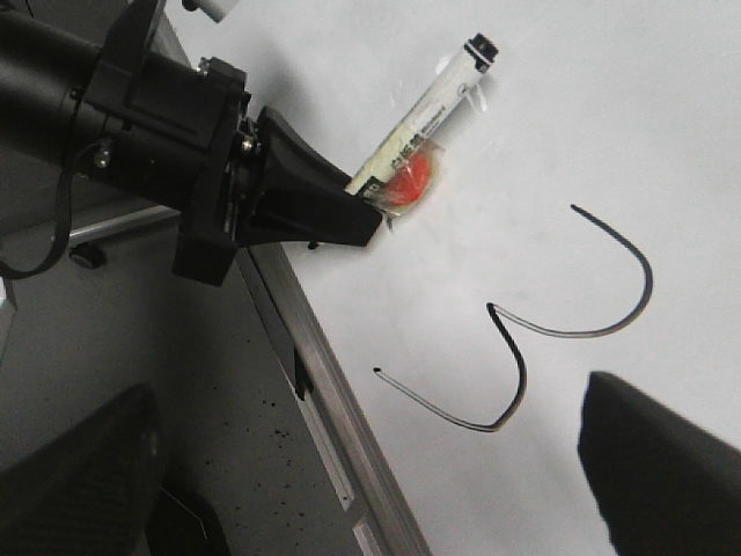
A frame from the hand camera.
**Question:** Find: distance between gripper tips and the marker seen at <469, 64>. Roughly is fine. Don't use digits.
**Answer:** two hundred eight millimetres

